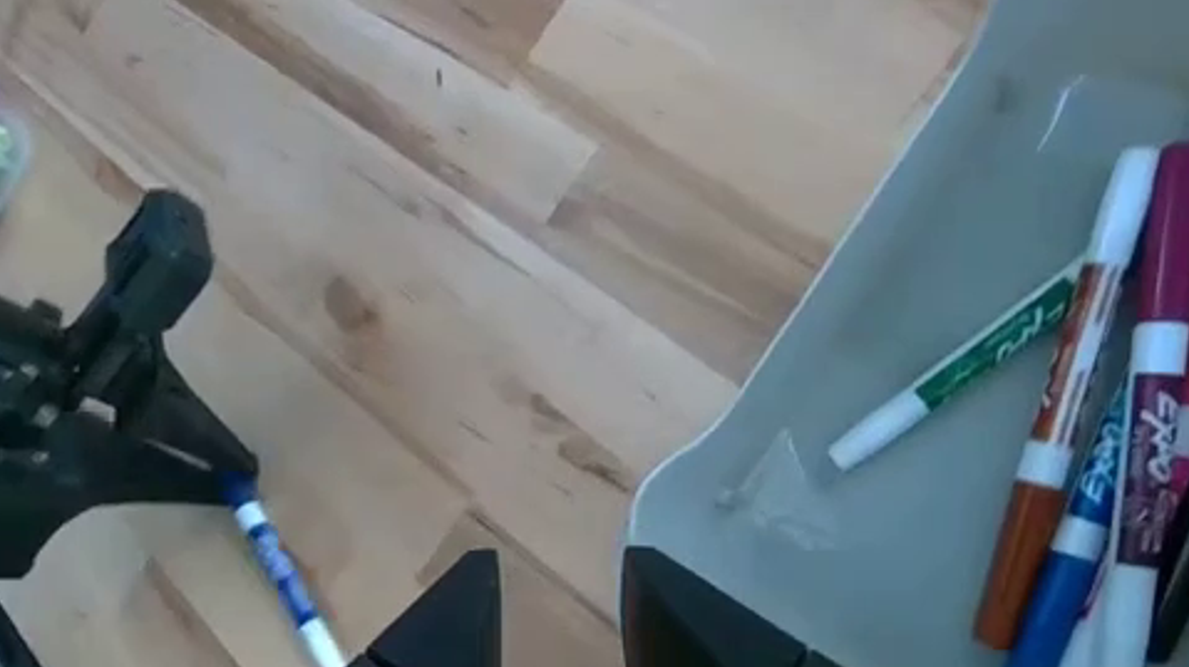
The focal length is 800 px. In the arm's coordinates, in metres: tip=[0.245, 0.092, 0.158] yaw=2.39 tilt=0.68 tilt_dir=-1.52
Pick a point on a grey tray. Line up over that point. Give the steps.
Grey tray: pixel (850, 539)
Where the gripper would land: (790, 547)
Error right in the image ≈ 0.017 m
Error up in the image ≈ 0.002 m
Image right, in the arm's axes = (cos(yaw), sin(yaw)) = (cos(2.39), sin(2.39)) = (-0.731, 0.683)
Image up, in the arm's axes = (-sin(yaw), cos(yaw)) = (-0.683, -0.731)
Move = error right × image right + error up × image up = 0.017 × (-0.731, 0.683) + 0.002 × (-0.683, -0.731) = (-0.014, 0.010) m
New position = tip + move = (0.245, 0.092) + (-0.014, 0.010) = (0.231, 0.102) m
Length of the move = √((-0.014)² + 0.010²) = 0.017 m
Lined up to begin with (within 0.02 m)? 0.017 < 0.02, so yes
